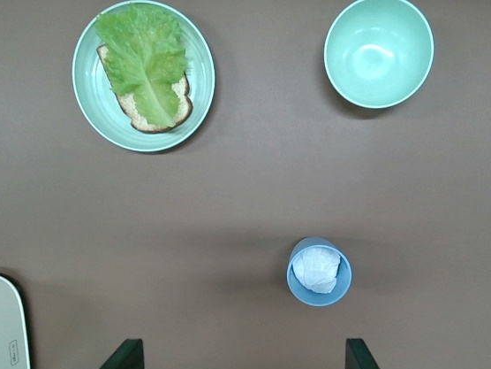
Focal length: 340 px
Q1. Please indicate whether the gripper jaws are to the right or left of the blue cup located at x=309, y=296 in the image.
A1. Left

Q2. Which way in the image, up or down, should the robot move the mint-green bowl located at x=380, y=40 to put it at the blue cup located at x=309, y=296?
A2. Down

Q3. Based on the image, should the gripper go right or left to line up with the mint-green bowl located at x=380, y=40?
A3. Right

Q4. After the gripper moves 20 inches in its pointing direction, are the fingertips short of the point level with the blue cup located at x=309, y=296?
A4. No

